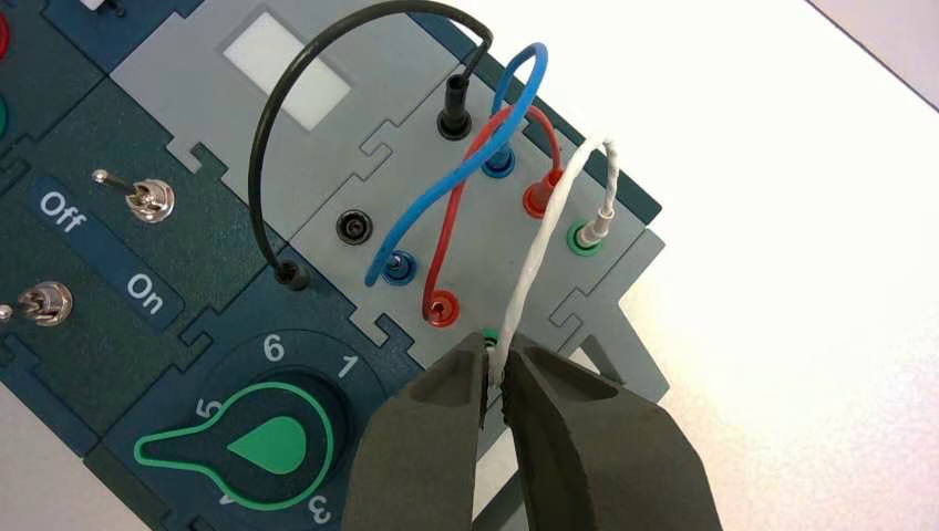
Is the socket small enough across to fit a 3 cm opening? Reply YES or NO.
YES.
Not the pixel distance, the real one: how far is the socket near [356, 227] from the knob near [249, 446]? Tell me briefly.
roughly 8.4 cm
